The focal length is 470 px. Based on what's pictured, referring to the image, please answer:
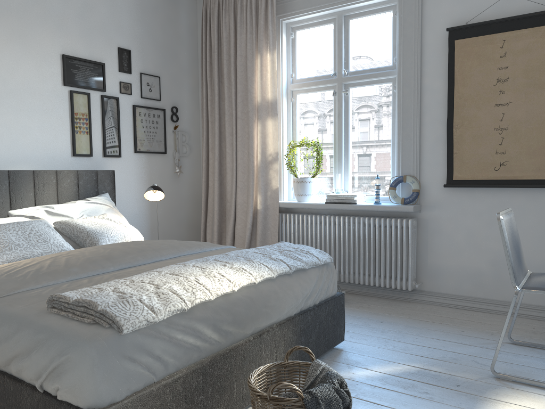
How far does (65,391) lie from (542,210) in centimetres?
304

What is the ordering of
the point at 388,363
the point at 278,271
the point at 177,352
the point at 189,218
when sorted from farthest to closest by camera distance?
the point at 189,218 → the point at 388,363 → the point at 278,271 → the point at 177,352

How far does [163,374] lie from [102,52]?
3.10 meters

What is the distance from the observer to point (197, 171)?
15.8 feet

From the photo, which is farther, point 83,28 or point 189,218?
point 189,218

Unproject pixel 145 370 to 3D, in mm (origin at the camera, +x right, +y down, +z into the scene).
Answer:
(-402, 499, 1494)

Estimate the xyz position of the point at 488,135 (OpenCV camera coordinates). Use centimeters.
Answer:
(149, -54, 327)

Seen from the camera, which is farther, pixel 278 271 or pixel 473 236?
pixel 473 236

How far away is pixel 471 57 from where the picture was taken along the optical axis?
3286mm

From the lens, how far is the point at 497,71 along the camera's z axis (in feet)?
10.5

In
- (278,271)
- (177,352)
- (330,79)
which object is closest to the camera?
(177,352)

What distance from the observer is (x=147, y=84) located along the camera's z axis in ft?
13.9

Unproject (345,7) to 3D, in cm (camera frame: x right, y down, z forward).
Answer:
(59, -168, 386)

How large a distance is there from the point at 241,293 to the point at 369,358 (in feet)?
3.28

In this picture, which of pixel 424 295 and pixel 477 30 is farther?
pixel 424 295

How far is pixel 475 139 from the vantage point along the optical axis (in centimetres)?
332

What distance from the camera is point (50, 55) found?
11.4 feet

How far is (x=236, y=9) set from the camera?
4218 millimetres

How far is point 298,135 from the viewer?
4.31 m

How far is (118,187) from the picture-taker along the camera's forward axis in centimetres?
402

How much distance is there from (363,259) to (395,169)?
30.2 inches

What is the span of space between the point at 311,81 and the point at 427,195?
1.43 metres

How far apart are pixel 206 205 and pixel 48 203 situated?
1483 mm
